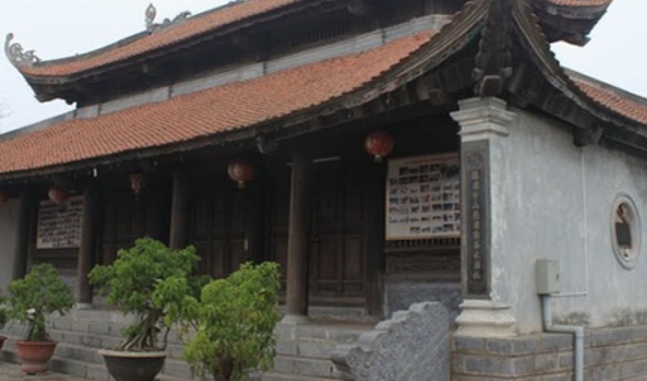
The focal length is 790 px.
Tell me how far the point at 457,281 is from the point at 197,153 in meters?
3.75

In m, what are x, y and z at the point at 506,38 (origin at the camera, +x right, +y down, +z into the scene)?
(1.66, -1.39, 7.21)

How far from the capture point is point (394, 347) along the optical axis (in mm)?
7037

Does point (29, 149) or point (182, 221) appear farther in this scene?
point (29, 149)

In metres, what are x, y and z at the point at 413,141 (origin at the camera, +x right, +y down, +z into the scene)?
(1.08, -0.59, 9.54)

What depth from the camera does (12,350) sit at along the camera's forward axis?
38.9 feet

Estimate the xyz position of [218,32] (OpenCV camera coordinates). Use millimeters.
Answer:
(-1705, -2569, 12709)

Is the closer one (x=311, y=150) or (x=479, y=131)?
(x=479, y=131)

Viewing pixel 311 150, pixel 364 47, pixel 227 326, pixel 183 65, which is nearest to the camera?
pixel 227 326

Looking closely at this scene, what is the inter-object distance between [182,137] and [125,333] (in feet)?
10.3

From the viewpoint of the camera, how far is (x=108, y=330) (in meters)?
11.0

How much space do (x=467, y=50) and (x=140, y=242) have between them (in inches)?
149

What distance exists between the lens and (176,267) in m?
8.00

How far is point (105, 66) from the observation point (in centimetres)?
1502

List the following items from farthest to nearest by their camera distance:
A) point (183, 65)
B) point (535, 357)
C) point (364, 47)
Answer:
point (183, 65) → point (364, 47) → point (535, 357)

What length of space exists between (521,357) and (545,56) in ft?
9.35

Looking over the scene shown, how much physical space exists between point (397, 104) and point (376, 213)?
260 centimetres

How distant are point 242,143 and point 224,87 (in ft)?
11.6

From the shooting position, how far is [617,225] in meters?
9.78

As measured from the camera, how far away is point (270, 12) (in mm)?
11842

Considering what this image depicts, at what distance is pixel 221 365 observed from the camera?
638 cm

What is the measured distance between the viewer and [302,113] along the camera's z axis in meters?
8.57

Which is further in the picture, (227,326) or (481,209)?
(481,209)
